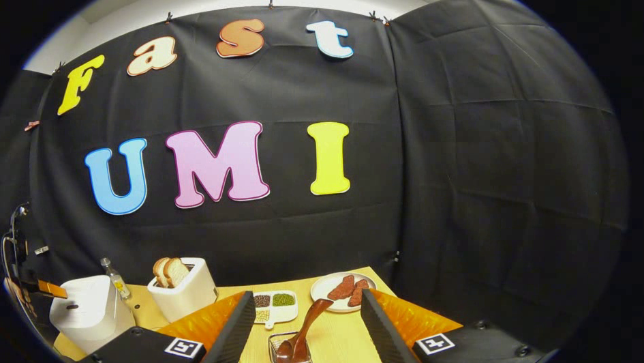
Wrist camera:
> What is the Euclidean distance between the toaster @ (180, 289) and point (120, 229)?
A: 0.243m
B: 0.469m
B
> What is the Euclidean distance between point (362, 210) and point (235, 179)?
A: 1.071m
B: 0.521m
B
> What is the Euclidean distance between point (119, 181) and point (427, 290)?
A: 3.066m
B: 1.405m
B
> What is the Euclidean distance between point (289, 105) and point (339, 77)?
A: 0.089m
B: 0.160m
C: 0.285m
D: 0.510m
C
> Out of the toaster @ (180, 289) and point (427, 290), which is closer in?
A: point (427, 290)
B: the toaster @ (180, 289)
B
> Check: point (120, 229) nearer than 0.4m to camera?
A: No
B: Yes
A
